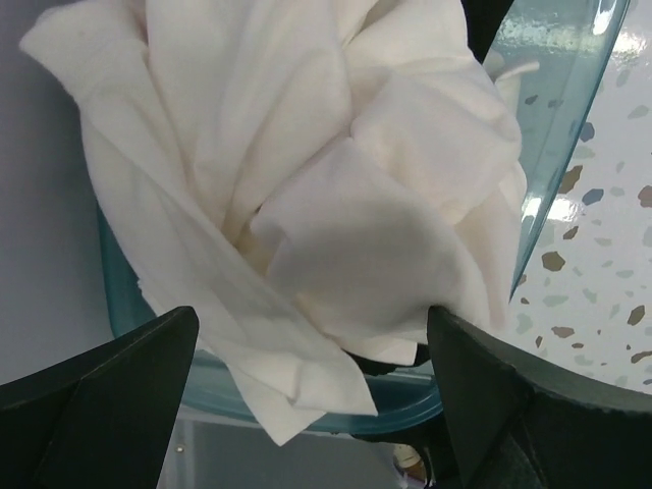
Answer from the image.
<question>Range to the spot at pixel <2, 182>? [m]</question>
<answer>Around 0.169 m</answer>
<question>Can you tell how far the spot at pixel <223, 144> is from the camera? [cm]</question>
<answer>Around 14.6 cm</answer>
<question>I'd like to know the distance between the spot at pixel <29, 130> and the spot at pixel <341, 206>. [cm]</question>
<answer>Around 15.4 cm</answer>
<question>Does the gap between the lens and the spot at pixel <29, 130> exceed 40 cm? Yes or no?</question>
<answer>No</answer>
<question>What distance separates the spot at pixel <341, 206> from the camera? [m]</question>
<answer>Around 0.136 m</answer>
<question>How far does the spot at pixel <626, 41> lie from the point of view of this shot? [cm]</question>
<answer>Around 25.5 cm</answer>
